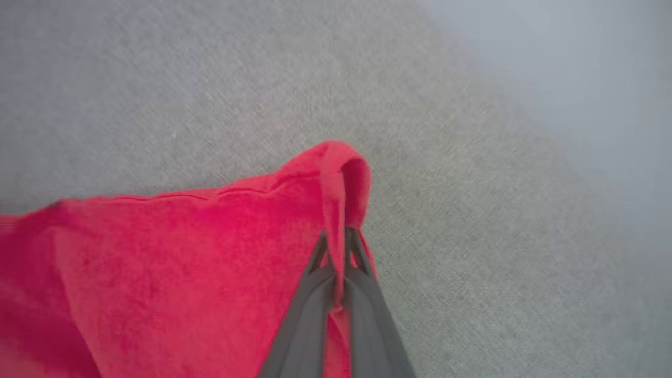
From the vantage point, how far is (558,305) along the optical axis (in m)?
0.168

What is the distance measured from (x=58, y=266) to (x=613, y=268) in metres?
0.357

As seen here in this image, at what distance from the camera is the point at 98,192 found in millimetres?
156

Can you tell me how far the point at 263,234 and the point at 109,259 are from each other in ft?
0.275

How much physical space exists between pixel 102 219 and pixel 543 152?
11.65 inches

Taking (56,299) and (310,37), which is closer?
(56,299)

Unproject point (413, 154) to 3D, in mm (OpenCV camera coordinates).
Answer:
(53, -23, 177)

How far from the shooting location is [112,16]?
17.9 centimetres

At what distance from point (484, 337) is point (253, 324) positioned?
0.138m

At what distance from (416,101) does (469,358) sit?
17.2cm

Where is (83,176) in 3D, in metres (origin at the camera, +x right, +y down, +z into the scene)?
(-0.158, -0.007, 0.158)

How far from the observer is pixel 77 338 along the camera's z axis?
12.8cm

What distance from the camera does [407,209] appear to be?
168mm

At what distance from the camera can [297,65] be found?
7.20 inches

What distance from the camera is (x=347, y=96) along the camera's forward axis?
18.2cm

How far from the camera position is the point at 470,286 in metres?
0.163

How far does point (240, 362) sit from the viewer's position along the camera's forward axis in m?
0.129

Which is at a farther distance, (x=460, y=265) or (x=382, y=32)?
(x=382, y=32)

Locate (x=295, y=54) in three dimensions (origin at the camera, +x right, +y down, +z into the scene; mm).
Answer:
(-28, -96, 185)

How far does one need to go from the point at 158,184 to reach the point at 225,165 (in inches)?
1.66

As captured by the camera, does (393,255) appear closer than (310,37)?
Yes
